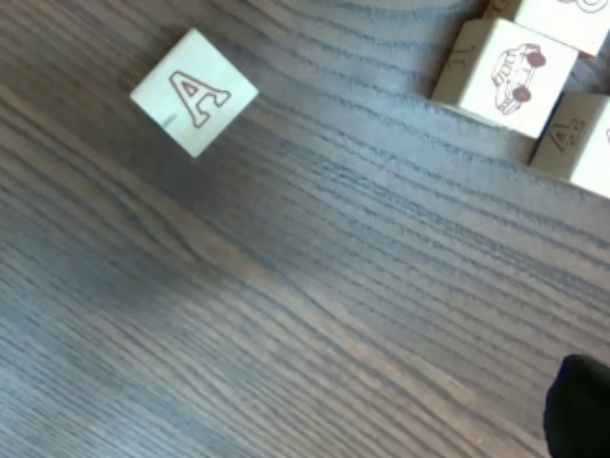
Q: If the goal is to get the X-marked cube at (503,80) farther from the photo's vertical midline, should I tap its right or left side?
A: Left
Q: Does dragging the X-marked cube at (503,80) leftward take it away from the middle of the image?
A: No
